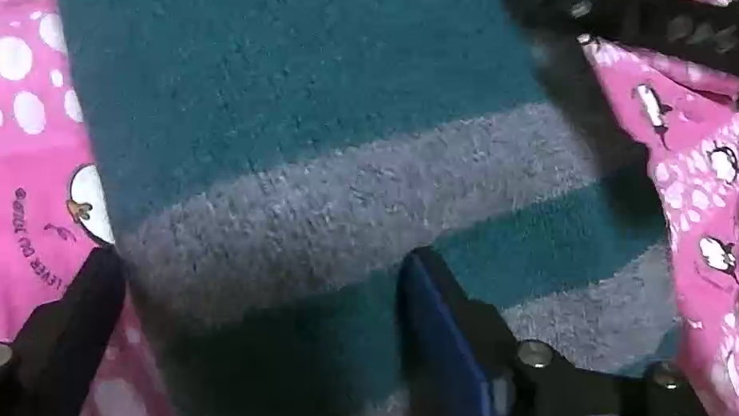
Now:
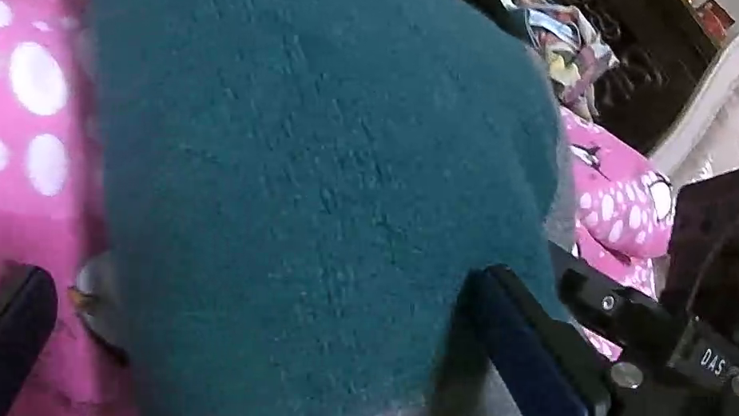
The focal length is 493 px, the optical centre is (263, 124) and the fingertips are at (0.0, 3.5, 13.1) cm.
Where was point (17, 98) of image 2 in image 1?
[0, 74]
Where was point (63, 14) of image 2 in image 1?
[34, 11]
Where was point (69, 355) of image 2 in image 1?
[72, 260]
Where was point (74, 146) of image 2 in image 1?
[46, 94]
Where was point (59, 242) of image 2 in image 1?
[50, 164]
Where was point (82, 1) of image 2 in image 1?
out of view
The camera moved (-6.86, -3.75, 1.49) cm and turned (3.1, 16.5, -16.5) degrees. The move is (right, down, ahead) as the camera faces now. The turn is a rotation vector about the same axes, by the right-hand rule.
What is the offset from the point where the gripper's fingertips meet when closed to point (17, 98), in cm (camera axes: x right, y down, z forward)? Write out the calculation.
In image 1: (0, 74)
Lens distortion: too large to triangulate
Depth by eye ≈ 12.1 cm
Right of the camera ≈ -6.6 cm
Down from the camera ≈ -0.7 cm
From the fingertips = (right, down, depth) − fingertips = (-6.6, -0.7, 12.1) − (0.0, 3.5, 13.1) = (-6.6, -4.2, -1.0) cm
Is that point where the fingertips would close? no
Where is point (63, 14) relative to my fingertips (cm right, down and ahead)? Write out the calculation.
In image 1: (34, 11)
Lens distortion: too large to triangulate
Depth by eye ≈ 14.4 cm
Right of the camera ≈ -6.3 cm
Down from the camera ≈ -3.5 cm
From the fingertips = (right, down, depth) − fingertips = (-6.3, -3.5, 14.4) − (0.0, 3.5, 13.1) = (-6.3, -7.0, 1.3) cm
Is that point where the fingertips would close? no
